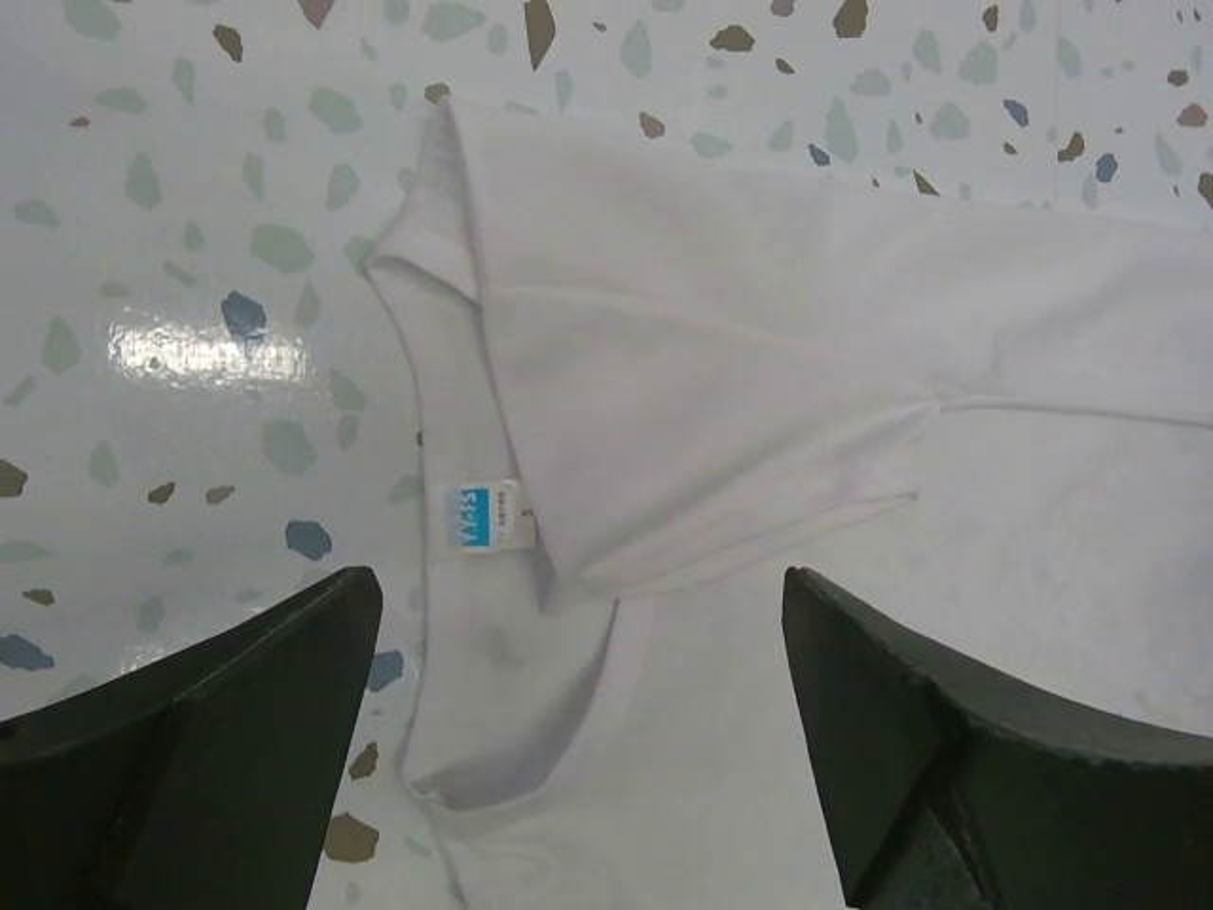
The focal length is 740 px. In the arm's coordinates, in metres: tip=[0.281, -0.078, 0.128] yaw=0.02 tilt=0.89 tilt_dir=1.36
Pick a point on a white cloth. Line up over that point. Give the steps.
White cloth: pixel (713, 361)
Going straight down, the gripper lands at: (500, 536)
Gap right in the image ≈ 0.081 m
Gap up in the image ≈ 0.066 m
Image right, in the arm's axes = (cos(yaw), sin(yaw)) = (cos(0.02), sin(0.02)) = (1.000, 0.020)
Image up, in the arm's axes = (-sin(yaw), cos(yaw)) = (-0.020, 1.000)
Move = gap right × image right + gap up × image up = 0.081 × (1.000, 0.020) + 0.066 × (-0.020, 1.000) = (0.080, 0.068) m
New position = tip + move = (0.281, -0.078) + (0.080, 0.068) = (0.361, -0.010) m
Length of the move = √(0.080² + 0.068²) = 0.105 m
Lined up already (within 0.02 m)? 0.105 ≥ 0.02, so no
